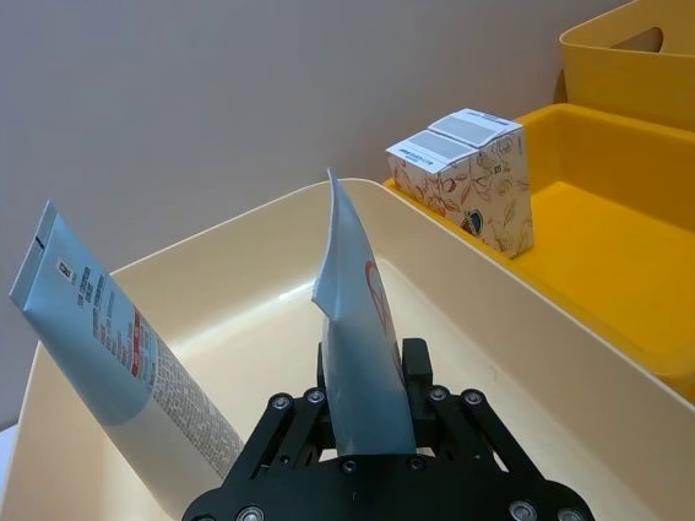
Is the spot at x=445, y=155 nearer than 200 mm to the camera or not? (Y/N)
N
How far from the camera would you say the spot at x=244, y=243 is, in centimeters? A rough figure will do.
roughly 37 cm
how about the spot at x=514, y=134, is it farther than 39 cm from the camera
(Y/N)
N
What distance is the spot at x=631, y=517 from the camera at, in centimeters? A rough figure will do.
roughly 20 cm
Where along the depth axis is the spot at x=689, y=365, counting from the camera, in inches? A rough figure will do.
roughly 7 in
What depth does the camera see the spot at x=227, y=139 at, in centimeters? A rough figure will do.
roughly 34 cm
